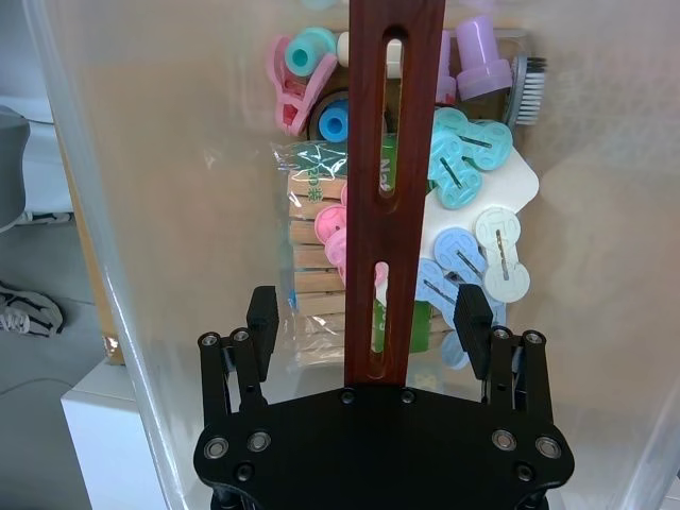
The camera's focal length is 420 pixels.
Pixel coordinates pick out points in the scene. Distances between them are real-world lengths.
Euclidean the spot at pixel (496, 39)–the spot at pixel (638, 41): 0.069 m
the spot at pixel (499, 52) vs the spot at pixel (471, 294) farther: the spot at pixel (499, 52)
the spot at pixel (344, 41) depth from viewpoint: 0.234 m
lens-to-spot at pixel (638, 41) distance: 0.211 m
